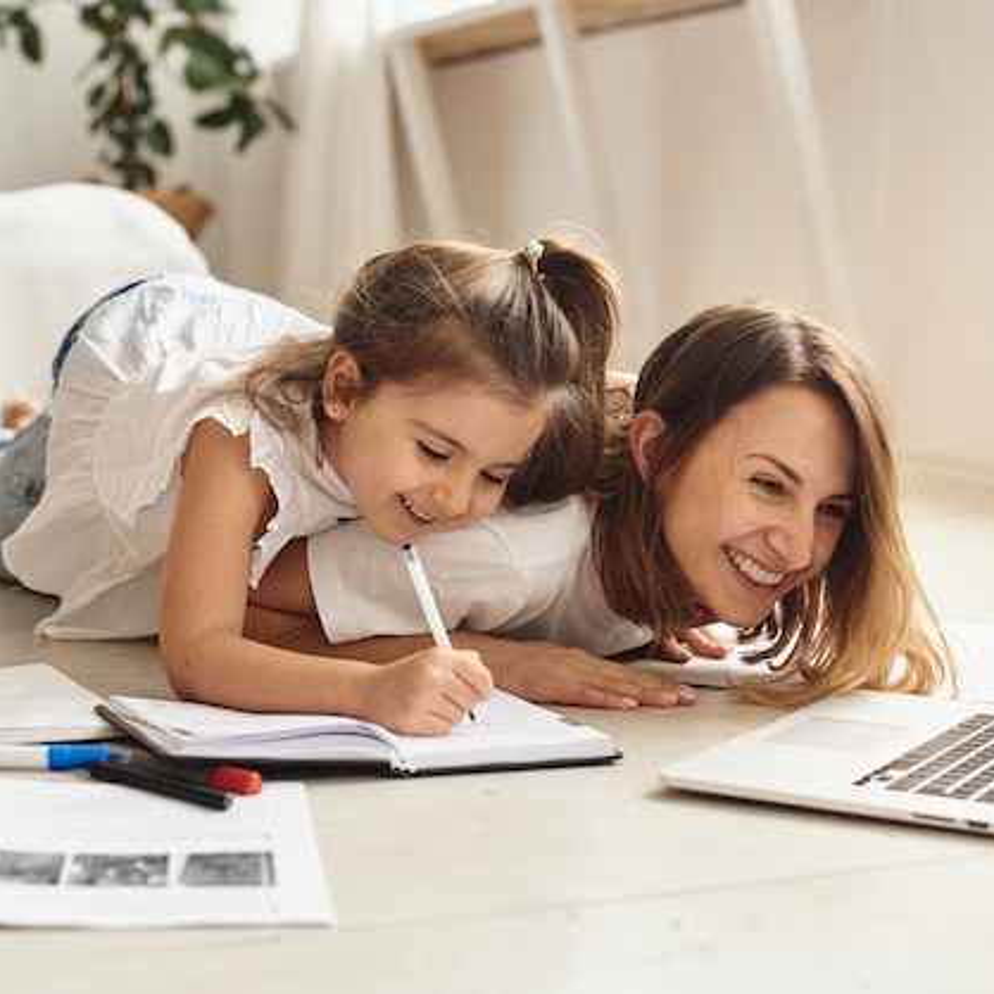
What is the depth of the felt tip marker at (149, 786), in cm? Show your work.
Opposite edges: (86, 765), (231, 803)
Real size parallel to the image plane ≈ 8.6 cm
Size in the image = sqrt((231 - 86)^2 + (803 - 765)^2) = 150 px
Focal length ≈ 1810 px
Depth = focal length * real size / size in the image = 1810 * 8.6 / 150 = 103.8 cm
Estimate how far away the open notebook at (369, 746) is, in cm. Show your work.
Opposite edges: (129, 736), (603, 733)
Real size parallel to the image plane ≈ 30.1 cm
Size in the image = sqrt((603 - 129)^2 + (736 - 733)^2) = 474 px
Depth = focal length * real size / size in the image = 1810 * 30.1 / 474 = 114.9 cm
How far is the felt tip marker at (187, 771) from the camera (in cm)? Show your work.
Opposite edges: (111, 761), (263, 786)
Real size parallel to the image plane ≈ 9.0 cm
Size in the image = sqrt((263 - 111)^2 + (786 - 761)^2) = 154 px
Depth = focal length * real size / size in the image = 1810 * 9.0 / 154 = 105.8 cm
